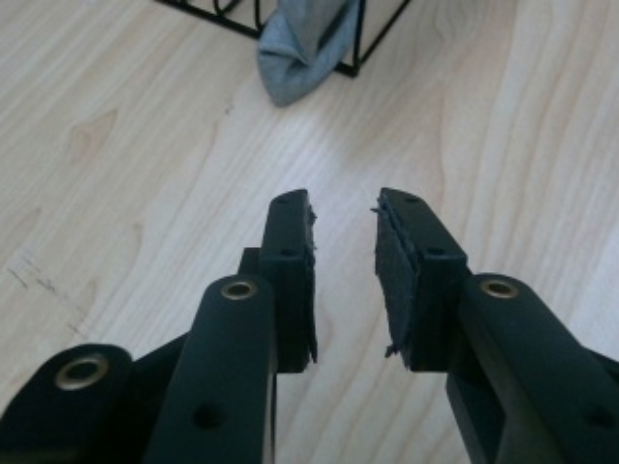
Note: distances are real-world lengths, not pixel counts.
Going straight from the spot at pixel x=600, y=236 to the spot at pixel x=399, y=302 covers 12 cm.
Going straight from the spot at pixel x=614, y=116 to the spot at pixel x=616, y=348 covers 10 cm.
Going straight from the spot at pixel x=374, y=171 to the spot at pixel x=573, y=64 covers 11 cm.
The estimated depth of the spot at pixel x=399, y=302 from the camera is 9 cm.
